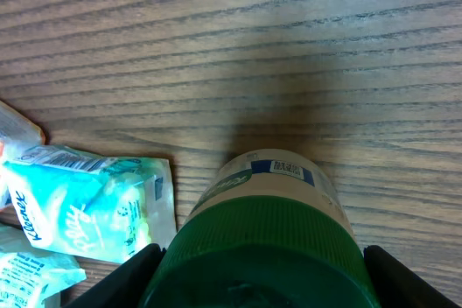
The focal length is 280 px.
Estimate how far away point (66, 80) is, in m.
0.147
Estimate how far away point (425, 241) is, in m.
0.148
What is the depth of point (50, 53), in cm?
14.4
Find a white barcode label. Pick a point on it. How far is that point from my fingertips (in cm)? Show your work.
Where the fingertips would meet: pixel (270, 260), depth: about 9.5 cm
White barcode label: pixel (282, 167), depth: about 10.5 cm
Forward = object depth - fingertip depth = 10.5 - 9.5 = 1.0 cm
Right of the fingertips: about 0.4 cm
Down from the fingertips: about -3.1 cm
Distance = sqrt(forward^2 + right^2 + down^2) = sqrt(1.0^2 + 0.4^2 + (-3.1)^2) = 3.3 cm
